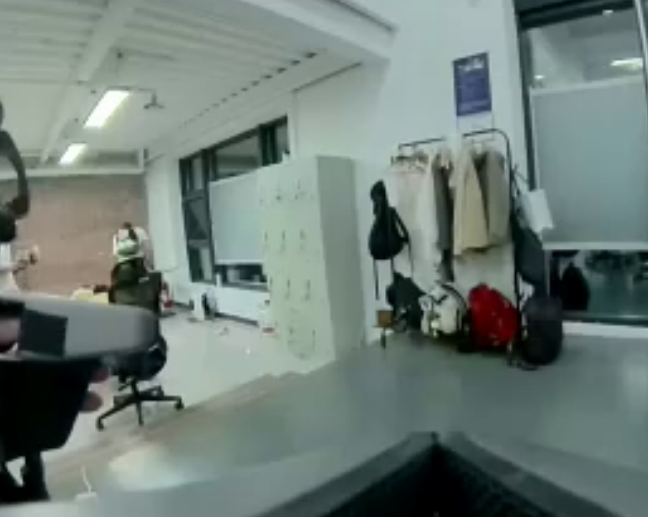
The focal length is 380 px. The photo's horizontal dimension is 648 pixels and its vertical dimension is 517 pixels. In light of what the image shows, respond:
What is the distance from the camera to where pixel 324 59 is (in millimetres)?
3627

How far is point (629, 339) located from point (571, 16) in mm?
2565

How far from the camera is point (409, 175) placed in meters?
2.792

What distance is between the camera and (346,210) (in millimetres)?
3491

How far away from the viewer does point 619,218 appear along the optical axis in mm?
2207

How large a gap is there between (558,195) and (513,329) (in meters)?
1.155

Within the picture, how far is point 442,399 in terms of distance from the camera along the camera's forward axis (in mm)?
1979

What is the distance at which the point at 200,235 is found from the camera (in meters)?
6.836

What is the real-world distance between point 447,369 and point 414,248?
108.4 centimetres

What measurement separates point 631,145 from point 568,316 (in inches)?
56.55

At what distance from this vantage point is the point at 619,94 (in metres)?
2.058

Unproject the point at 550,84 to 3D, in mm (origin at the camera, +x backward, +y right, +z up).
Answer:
(-2430, 1703, 1384)

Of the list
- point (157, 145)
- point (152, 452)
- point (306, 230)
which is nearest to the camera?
point (152, 452)

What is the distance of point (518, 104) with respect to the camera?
8.151 ft

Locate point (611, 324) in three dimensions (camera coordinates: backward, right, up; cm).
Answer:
(-228.6, 210.1, -52.6)

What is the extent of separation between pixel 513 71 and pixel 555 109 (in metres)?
0.458

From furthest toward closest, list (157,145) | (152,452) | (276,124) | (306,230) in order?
(157,145), (276,124), (306,230), (152,452)

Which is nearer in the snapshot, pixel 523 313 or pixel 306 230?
pixel 523 313

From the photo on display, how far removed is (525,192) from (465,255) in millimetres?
742

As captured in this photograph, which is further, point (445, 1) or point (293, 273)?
point (293, 273)

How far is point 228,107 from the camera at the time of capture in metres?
4.946

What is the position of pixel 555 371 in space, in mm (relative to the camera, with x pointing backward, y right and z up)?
(-1986, 1378, -724)
